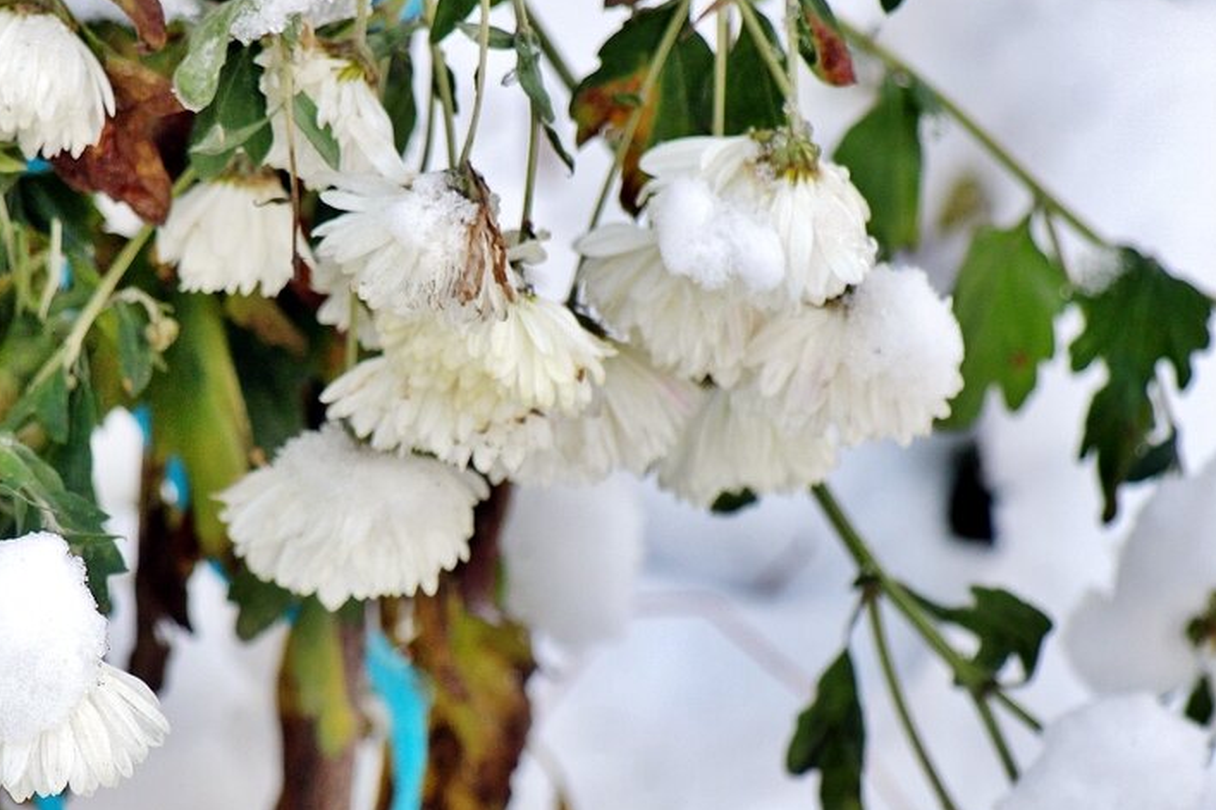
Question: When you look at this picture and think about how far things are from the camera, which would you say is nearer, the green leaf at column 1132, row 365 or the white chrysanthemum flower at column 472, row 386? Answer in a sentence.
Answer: The nearer to the camera, of the green leaf at column 1132, row 365 and the white chrysanthemum flower at column 472, row 386, is the white chrysanthemum flower.

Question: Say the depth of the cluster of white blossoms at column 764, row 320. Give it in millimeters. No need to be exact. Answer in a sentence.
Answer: The camera sees the cluster of white blossoms at column 764, row 320 at a depth of 482 millimetres.

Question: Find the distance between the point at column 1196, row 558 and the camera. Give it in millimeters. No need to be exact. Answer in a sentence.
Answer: Judging by eye, the point at column 1196, row 558 is 623 millimetres from the camera.

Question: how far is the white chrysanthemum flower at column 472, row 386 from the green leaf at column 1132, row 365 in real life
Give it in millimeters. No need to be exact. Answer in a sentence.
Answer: The direct distance between the green leaf at column 1132, row 365 and the white chrysanthemum flower at column 472, row 386 works out to 222 millimetres.

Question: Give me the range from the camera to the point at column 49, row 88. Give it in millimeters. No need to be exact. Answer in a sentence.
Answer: The range from the camera to the point at column 49, row 88 is 461 millimetres.

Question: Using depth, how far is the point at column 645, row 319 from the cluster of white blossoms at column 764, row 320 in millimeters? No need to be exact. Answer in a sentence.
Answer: The vector from the point at column 645, row 319 to the cluster of white blossoms at column 764, row 320 has a length of 22 millimetres.

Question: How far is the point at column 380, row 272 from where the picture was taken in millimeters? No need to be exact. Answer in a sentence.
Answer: The point at column 380, row 272 lies at roughly 442 millimetres from the camera.

